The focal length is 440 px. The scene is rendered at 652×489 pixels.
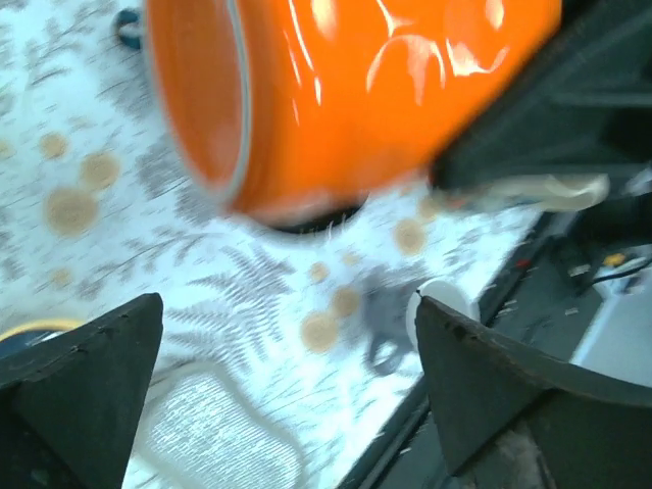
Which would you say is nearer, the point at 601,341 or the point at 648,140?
the point at 648,140

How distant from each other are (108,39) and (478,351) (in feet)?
1.314

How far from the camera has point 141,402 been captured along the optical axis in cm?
12.6

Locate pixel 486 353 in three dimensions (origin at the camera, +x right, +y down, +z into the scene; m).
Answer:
(0.034, 0.024, 0.097)

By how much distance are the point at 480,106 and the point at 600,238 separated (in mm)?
538

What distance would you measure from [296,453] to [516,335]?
30.0cm

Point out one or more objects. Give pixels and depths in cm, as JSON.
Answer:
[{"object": "mug", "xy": [337, 92], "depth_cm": 9.4}]

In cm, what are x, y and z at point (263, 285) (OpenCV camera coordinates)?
(-5.7, 3.7, 39.7)

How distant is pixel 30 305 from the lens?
1.020 ft

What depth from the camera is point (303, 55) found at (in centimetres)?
8.7

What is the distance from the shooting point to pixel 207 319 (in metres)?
0.369

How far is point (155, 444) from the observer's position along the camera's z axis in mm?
319

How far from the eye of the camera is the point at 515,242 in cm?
54.7

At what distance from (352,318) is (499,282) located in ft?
0.664

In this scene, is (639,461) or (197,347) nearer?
(639,461)

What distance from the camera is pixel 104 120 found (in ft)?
1.162

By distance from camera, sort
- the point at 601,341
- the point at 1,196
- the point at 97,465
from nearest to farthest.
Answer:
the point at 97,465 → the point at 1,196 → the point at 601,341

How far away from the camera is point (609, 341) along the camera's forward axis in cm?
59.3
